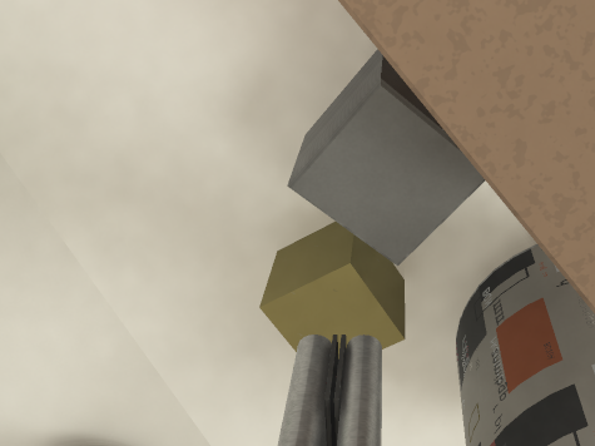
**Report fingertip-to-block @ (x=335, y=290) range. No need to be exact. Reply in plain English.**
That's about 1 inch.

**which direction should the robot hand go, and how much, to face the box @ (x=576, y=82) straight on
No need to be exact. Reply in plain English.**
Jog 1 inch right and 3 inches up.

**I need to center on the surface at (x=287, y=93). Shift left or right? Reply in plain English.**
Left.

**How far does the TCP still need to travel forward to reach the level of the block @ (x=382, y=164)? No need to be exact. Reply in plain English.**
1 inch or so.

